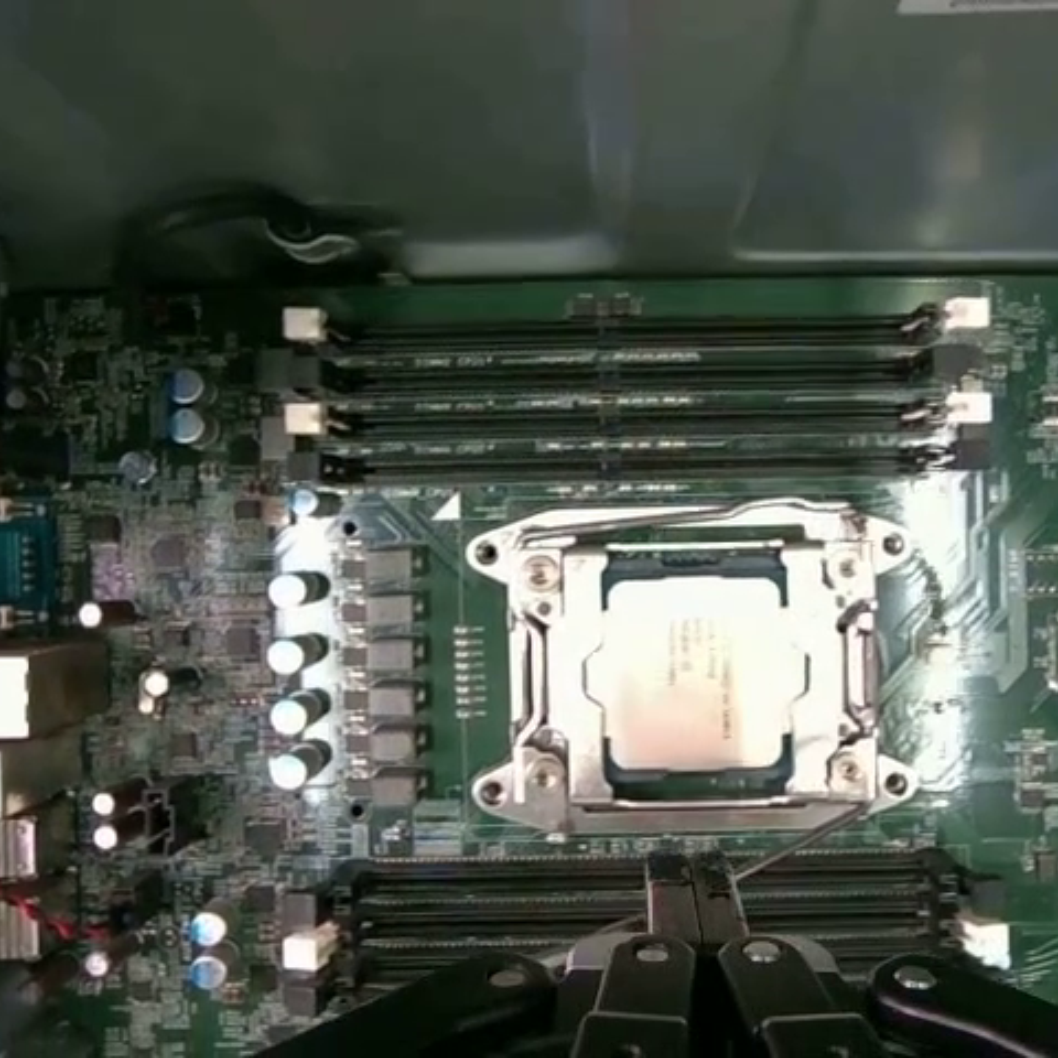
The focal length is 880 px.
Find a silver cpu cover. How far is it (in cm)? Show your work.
Pixel: (695, 651)
Endpoints: (513, 671), (874, 661)
Size in the image = sqrt((874 - 513)**2 + (671 - 661)**2) = 361 px
Actual size ~ 8.3 cm
Depth = focal length * actual size / size in the image = 880 * 8.3 / 361 = 20.2 cm
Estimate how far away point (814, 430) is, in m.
0.20
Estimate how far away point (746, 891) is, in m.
0.20
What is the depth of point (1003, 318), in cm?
20.5
